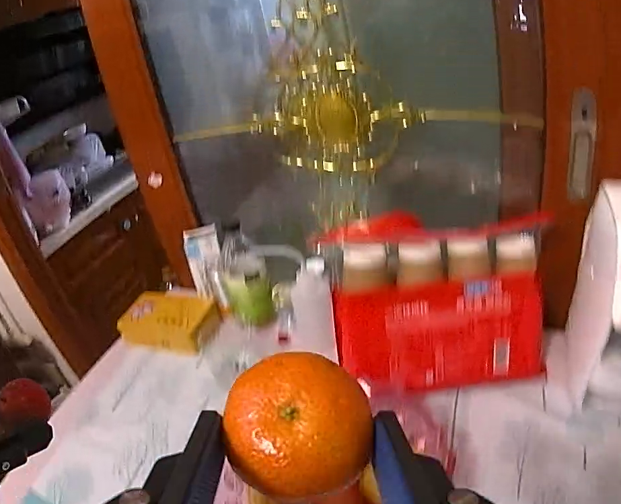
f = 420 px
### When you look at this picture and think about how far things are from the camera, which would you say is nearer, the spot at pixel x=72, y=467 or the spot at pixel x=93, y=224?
Looks like the spot at pixel x=72, y=467.

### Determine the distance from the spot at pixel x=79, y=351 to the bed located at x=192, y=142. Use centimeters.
This photo doesn't show any bed.

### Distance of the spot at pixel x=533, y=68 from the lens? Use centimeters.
The camera is 45.0cm from the spot at pixel x=533, y=68.

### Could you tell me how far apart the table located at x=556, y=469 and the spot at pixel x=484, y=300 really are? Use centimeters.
I get 23.5cm.

